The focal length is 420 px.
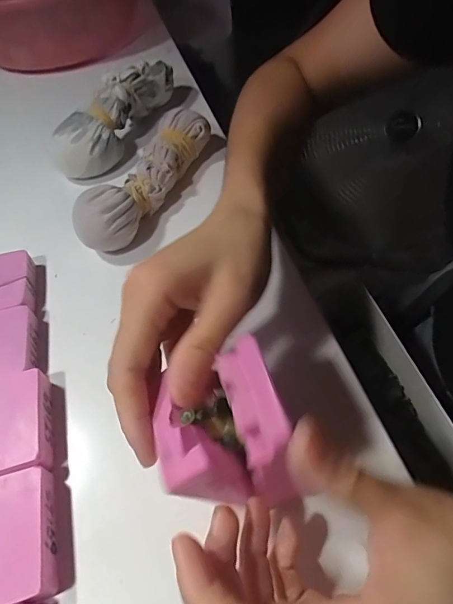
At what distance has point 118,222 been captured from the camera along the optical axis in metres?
0.30

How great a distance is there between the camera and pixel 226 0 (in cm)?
68.8

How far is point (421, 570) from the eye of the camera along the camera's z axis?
13.0 cm

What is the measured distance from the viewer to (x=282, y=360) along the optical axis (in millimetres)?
266

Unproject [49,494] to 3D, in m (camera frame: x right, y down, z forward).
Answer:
(-0.093, 0.101, 0.218)

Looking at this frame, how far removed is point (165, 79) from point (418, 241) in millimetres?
794

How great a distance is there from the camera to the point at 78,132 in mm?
359

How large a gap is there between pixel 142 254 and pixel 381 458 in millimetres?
221

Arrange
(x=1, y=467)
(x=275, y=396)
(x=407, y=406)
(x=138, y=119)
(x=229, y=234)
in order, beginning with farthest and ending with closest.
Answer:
(x=138, y=119) > (x=407, y=406) > (x=1, y=467) > (x=229, y=234) > (x=275, y=396)

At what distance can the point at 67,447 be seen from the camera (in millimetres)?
243

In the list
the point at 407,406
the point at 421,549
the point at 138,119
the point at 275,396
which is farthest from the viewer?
the point at 138,119

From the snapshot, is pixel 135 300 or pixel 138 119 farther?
pixel 138 119

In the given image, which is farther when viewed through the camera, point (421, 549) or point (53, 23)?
point (53, 23)

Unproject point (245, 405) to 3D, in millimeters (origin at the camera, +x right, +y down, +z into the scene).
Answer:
(8, 42, 169)

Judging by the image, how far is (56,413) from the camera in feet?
0.83

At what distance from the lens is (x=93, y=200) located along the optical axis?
11.99 inches

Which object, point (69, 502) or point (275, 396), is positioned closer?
point (275, 396)

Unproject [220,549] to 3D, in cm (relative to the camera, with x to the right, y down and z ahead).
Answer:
(-0.2, 9.6, 16.1)

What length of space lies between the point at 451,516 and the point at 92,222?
0.881ft

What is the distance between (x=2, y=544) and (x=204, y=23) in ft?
2.45

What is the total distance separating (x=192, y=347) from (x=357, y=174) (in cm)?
92.8

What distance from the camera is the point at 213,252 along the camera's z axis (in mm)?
190

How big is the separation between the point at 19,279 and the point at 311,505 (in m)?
0.24
